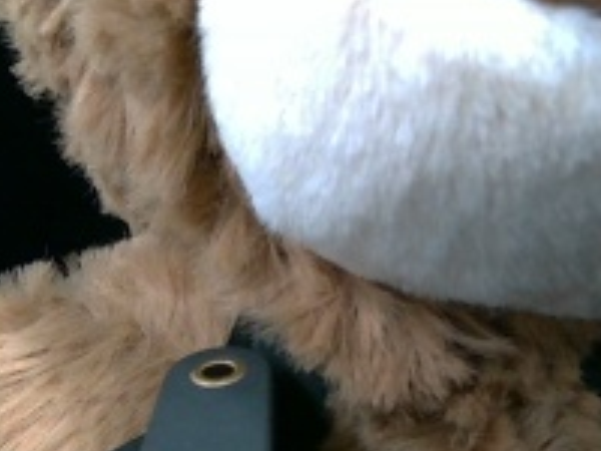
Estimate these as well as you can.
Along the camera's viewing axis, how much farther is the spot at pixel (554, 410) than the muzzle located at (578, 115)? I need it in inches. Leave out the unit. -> 0.8
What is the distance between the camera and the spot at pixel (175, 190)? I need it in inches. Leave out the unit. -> 3.2
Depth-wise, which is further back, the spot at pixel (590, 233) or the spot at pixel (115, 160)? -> spot at pixel (115, 160)
